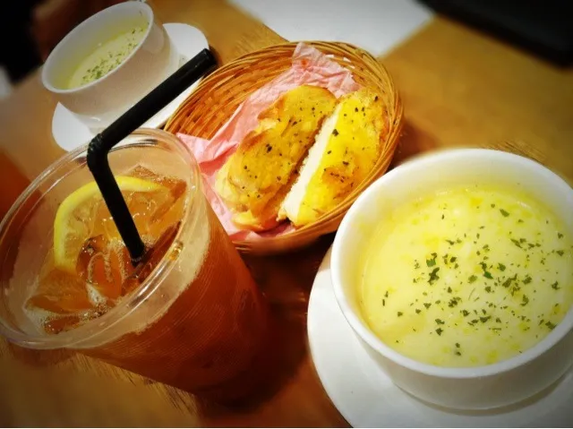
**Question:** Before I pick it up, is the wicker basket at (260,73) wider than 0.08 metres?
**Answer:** Yep.

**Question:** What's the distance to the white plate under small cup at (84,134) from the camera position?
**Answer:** 0.719 metres.

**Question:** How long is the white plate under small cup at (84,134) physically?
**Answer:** 0.159 metres.

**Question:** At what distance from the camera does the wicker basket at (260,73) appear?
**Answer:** 0.659 metres.

